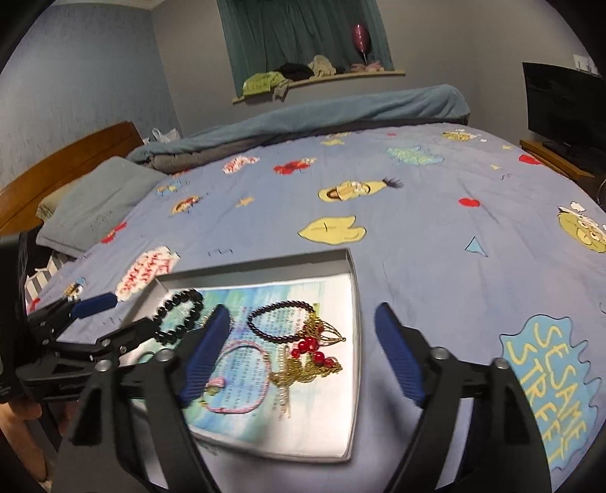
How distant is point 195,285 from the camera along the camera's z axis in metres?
0.302

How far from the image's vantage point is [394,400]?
134mm

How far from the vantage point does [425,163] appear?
45.8 centimetres

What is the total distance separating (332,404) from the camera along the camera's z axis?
0.147m

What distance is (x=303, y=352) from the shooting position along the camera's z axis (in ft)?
0.628

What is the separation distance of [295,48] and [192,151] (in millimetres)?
1995

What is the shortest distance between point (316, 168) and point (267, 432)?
577mm

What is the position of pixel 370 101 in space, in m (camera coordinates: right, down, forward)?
(0.314, -0.657, 0.858)

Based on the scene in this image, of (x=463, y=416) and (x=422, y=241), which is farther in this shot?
(x=422, y=241)

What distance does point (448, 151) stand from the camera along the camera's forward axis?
1.629 feet

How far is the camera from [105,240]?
0.586 metres

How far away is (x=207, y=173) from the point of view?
85.6cm

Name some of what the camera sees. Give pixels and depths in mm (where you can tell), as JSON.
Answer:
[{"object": "black bracelet", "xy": [178, 321]}, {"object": "rolled blanket", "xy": [303, 113], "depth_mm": 938}, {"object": "pink cord bracelet", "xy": [242, 376]}, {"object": "pillow", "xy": [91, 204]}, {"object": "purple bracelet", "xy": [280, 322]}]

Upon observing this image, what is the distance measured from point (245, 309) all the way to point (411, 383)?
0.211 m

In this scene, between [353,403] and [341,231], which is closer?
[353,403]

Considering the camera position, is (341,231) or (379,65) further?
(379,65)

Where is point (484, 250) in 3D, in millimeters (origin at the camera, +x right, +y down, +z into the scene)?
(221, 3, 215)

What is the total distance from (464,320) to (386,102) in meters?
0.993
